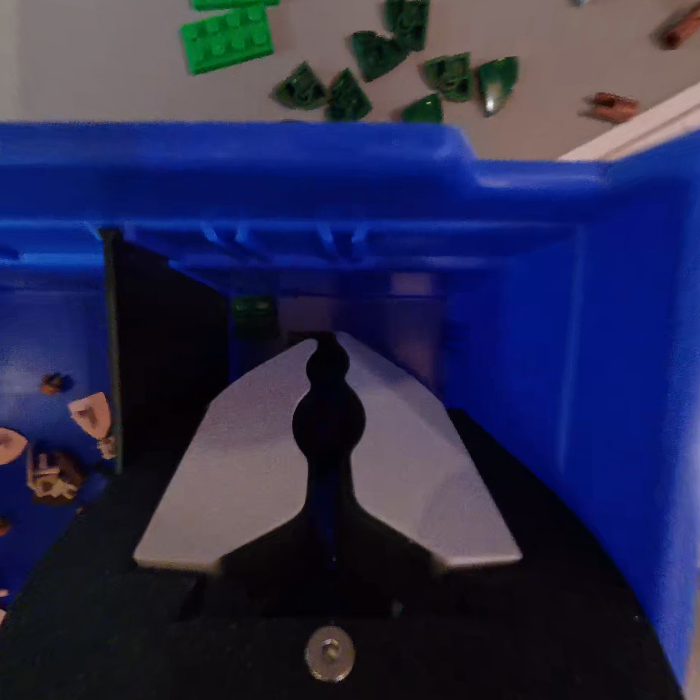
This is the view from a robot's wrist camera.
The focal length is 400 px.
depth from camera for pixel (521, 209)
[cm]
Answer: 7.2 cm
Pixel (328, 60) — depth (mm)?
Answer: 161 mm
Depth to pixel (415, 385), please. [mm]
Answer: 103 mm
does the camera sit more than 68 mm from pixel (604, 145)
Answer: yes
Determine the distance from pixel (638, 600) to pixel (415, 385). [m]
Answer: 0.058 m
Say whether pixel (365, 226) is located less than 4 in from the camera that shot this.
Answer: yes
